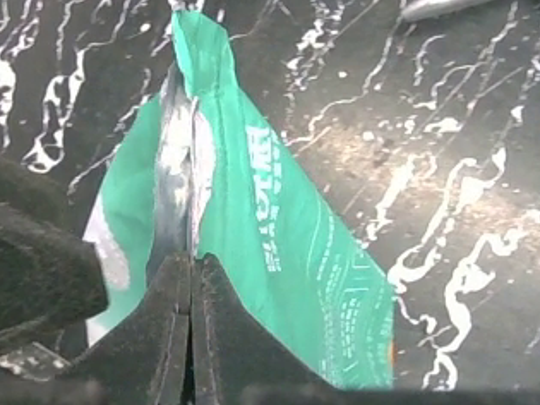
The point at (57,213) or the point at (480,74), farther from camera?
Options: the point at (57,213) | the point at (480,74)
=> the point at (480,74)
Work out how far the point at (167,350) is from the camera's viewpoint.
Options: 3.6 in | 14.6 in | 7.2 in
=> 3.6 in
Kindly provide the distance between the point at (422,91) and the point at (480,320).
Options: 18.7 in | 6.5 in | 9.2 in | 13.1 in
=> 6.5 in
